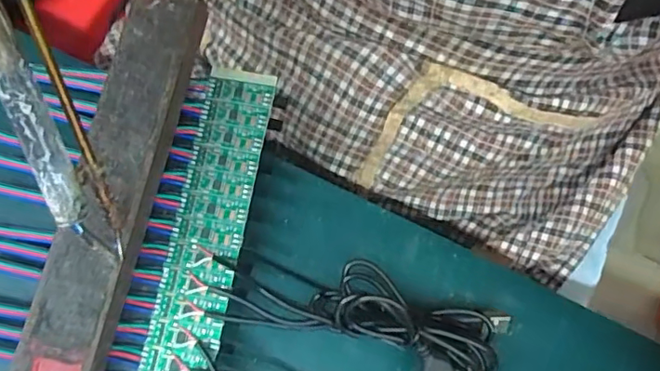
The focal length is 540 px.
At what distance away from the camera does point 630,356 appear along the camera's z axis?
0.266m

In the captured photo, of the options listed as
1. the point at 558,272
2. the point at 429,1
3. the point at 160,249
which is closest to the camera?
the point at 429,1

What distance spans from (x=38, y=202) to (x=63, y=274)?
0.204ft

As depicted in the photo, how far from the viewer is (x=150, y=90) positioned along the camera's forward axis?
0.805ft

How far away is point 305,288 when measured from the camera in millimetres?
260

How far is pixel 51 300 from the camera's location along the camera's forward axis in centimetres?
21.2

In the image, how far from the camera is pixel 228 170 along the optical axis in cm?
25.7

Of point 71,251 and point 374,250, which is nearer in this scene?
point 71,251

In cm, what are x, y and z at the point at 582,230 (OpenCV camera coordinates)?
(15.7, 2.9, 35.0)

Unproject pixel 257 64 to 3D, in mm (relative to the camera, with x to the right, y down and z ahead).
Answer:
(-45, -72, 338)

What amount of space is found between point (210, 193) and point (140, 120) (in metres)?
0.045

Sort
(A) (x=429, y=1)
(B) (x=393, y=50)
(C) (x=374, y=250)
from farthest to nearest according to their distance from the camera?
1. (B) (x=393, y=50)
2. (C) (x=374, y=250)
3. (A) (x=429, y=1)

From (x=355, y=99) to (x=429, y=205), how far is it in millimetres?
98

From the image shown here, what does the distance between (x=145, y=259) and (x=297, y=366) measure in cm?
8.8

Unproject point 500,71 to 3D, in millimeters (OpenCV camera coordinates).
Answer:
(88, -58, 296)

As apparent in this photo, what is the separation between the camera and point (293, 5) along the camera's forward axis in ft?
1.064

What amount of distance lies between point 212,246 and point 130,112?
0.070 metres

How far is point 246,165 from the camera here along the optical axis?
257 millimetres

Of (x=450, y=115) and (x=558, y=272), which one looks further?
(x=558, y=272)

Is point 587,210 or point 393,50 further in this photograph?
point 587,210

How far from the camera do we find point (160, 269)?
24.0cm

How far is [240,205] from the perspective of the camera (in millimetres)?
251

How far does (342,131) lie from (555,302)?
0.490 feet
